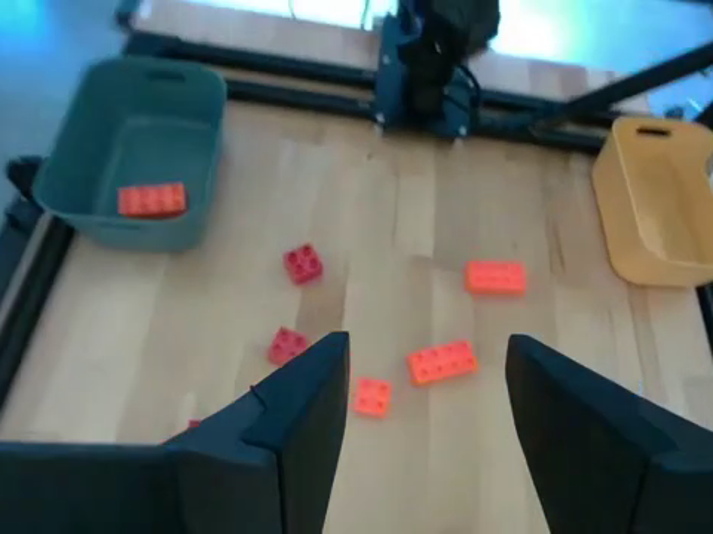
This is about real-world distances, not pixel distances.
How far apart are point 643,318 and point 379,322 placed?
31.3cm

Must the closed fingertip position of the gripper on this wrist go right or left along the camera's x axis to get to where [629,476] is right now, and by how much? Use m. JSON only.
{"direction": "right", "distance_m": 0.019}

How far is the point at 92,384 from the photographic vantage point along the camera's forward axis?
45.3cm

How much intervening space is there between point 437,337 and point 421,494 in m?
0.155

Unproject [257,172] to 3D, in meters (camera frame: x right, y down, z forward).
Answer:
(-0.117, -0.113, 0.584)

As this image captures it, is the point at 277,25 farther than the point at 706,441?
Yes

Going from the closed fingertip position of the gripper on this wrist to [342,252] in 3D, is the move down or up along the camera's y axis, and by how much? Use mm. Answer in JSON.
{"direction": "up", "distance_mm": 36}

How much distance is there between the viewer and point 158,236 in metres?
0.483

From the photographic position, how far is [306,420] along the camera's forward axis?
70 mm

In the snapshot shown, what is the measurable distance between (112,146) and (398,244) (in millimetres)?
347

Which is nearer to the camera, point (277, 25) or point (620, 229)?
point (620, 229)

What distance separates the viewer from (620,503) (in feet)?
0.198

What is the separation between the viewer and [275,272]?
20.65 inches

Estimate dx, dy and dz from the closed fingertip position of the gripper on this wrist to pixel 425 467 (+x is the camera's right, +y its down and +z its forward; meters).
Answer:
(0.049, 0.168, 0.336)

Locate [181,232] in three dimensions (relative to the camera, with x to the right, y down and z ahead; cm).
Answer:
(-17.2, -3.5, 48.7)

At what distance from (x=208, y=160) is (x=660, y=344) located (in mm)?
565

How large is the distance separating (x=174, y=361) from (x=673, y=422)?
0.467m

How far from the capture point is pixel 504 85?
696mm

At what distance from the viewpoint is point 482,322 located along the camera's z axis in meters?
0.520

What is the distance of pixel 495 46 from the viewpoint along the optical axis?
2.470 feet

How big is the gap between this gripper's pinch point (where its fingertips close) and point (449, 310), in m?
0.424

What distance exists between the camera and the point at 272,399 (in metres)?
0.073

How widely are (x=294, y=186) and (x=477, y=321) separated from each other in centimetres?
26.5

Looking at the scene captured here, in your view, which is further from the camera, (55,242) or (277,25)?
(277,25)

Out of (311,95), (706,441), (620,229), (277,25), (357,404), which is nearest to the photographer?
(706,441)

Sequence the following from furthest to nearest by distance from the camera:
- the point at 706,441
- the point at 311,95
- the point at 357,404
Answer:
the point at 311,95 > the point at 357,404 > the point at 706,441

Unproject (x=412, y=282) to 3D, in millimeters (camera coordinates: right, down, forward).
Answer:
(63, 17, 534)
